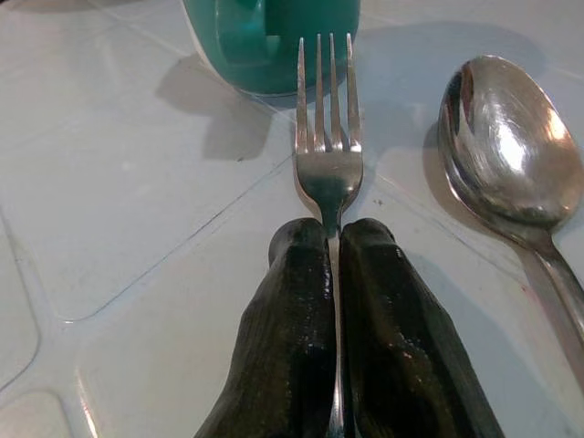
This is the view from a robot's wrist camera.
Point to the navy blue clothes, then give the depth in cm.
I don't see the navy blue clothes anywhere in the frame.
Find the steel fork. Give the pixel, then the depth in cm.
(329,171), 13.4cm
Estimate the distance between the camera and the point at (104,153). (Unit: cm) Answer in a sentence.
It's 15.5cm away.
